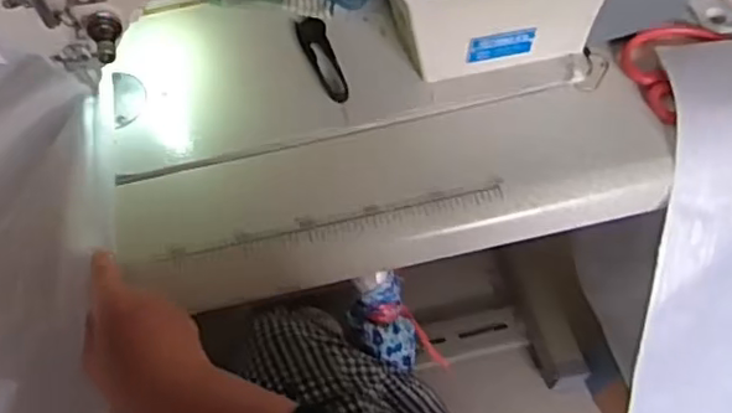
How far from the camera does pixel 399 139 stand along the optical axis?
1.944ft

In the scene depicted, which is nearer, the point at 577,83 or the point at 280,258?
the point at 280,258

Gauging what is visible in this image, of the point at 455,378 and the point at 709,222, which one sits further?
the point at 455,378

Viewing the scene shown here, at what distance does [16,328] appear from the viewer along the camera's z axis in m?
0.512

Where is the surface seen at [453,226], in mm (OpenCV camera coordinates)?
(69, 16, 584)

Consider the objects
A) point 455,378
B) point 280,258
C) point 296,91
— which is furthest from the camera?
point 455,378

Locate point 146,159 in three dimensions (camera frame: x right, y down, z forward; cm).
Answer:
(-18.3, -3.9, 60.6)

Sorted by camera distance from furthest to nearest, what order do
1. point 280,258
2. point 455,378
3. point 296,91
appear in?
point 455,378, point 296,91, point 280,258

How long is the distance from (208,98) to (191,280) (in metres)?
0.169

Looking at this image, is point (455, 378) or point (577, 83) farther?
point (455, 378)

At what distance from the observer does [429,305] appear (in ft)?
4.370

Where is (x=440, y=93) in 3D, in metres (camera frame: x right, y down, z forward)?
(0.062, -0.095, 0.630)

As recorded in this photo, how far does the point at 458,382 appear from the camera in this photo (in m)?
1.309

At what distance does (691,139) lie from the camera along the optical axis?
1.957 ft

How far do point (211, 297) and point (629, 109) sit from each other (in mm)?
377

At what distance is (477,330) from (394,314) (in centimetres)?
57.8

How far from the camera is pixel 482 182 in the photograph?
1.933 ft

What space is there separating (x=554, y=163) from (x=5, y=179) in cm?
44.5

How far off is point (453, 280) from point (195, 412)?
92.7cm

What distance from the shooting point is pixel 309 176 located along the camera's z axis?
1.896ft

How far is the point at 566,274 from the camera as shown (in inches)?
49.95

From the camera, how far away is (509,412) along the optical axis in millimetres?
1287

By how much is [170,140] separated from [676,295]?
444mm
